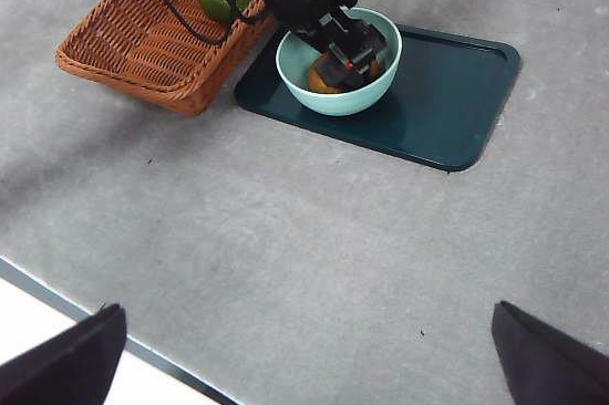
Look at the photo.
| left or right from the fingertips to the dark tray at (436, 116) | right |
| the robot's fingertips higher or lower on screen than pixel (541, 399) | higher |
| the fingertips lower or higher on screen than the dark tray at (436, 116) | lower |
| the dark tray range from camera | 0.48 metres |
